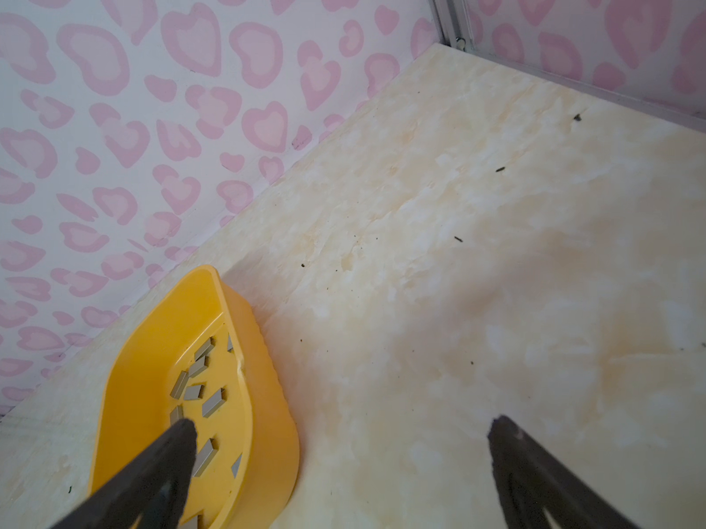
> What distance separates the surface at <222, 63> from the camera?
39.5 centimetres
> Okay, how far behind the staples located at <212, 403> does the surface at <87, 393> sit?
17.7 centimetres
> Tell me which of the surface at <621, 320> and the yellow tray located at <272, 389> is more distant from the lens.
the yellow tray located at <272, 389>
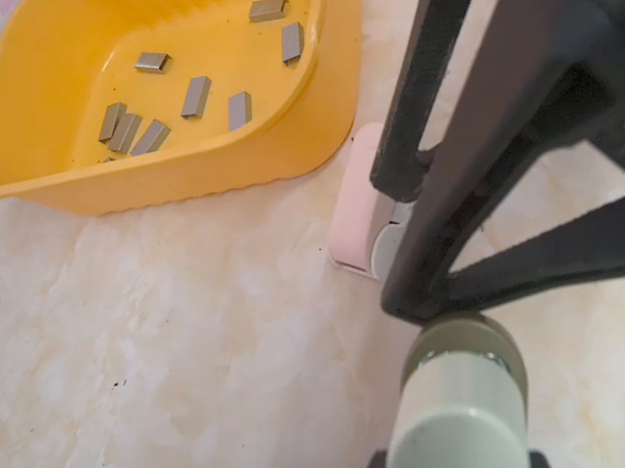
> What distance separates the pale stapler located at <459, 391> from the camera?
7.7 centimetres
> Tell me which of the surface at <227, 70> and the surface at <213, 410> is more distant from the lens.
the surface at <227, 70>
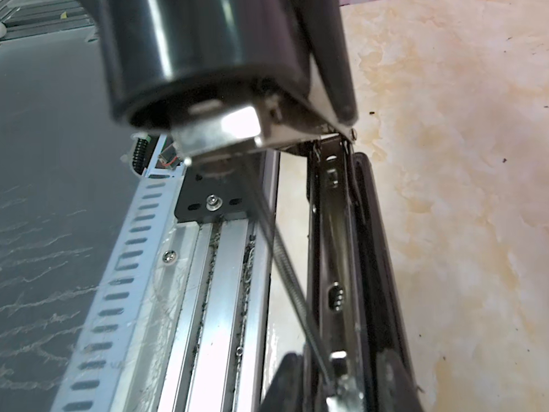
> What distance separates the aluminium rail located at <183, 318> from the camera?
28.1 centimetres
